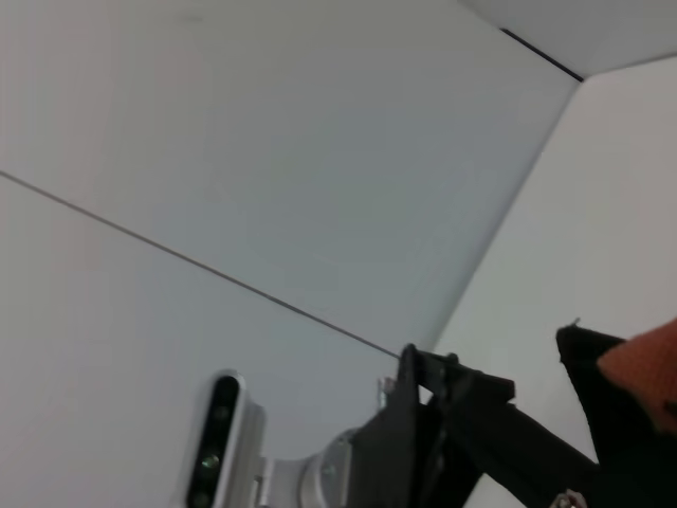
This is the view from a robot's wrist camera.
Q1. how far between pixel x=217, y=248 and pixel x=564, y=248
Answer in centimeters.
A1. About 36.9 cm, straight-line.

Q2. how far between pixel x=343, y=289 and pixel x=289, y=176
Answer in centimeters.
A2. About 14.8 cm, straight-line.

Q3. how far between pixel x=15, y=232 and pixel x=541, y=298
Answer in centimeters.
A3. About 53.8 cm, straight-line.

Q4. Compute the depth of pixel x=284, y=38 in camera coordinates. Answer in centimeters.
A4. Around 69.1 cm.

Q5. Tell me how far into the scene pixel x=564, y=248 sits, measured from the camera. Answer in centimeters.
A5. The camera is 66.6 cm from pixel x=564, y=248.

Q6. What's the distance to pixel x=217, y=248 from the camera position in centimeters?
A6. About 70.5 cm from the camera.

